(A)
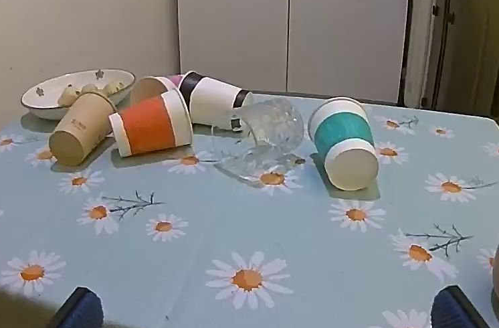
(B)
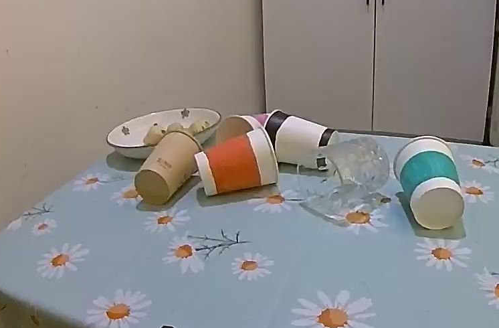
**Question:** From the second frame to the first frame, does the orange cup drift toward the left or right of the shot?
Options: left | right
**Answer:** left

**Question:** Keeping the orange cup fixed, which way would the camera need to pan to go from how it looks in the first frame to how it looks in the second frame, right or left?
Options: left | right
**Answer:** left

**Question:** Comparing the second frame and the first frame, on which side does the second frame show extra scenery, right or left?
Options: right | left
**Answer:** left

